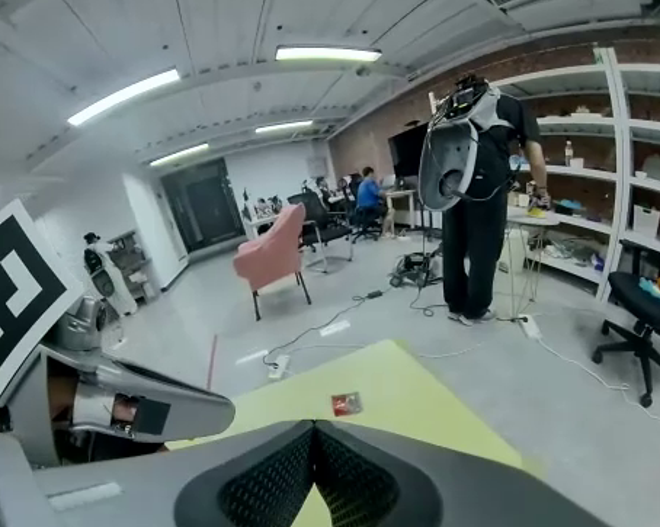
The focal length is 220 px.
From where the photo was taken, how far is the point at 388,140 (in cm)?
364.7

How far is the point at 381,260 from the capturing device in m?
2.70

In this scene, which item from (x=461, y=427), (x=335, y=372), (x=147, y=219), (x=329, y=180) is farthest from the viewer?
(x=329, y=180)

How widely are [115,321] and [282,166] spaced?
4865 mm

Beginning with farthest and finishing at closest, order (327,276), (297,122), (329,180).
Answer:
(329,180), (297,122), (327,276)

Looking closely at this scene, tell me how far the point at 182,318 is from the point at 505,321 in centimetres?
303.1

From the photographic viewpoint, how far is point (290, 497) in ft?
0.20

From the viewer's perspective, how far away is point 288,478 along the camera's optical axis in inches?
2.53

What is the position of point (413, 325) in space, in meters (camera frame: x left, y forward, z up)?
(-0.560, 1.375, -0.397)

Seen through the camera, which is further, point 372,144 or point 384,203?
point 372,144

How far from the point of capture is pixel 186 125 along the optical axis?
11.439 ft

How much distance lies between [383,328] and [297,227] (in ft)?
3.53

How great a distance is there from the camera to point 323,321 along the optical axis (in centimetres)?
161.4

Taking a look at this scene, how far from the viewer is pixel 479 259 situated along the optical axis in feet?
3.64

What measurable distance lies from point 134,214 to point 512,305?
202.52 inches

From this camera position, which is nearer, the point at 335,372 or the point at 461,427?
the point at 461,427

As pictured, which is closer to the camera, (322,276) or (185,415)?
(185,415)

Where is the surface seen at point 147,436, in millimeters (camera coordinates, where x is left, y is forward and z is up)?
(113, 81, -100)

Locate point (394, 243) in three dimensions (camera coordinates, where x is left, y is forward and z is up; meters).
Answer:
(-0.982, 3.364, 0.325)

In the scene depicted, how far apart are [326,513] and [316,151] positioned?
636.9 cm

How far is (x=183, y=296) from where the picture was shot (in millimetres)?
2895

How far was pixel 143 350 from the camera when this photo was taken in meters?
1.63

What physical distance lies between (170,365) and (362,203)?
3511mm
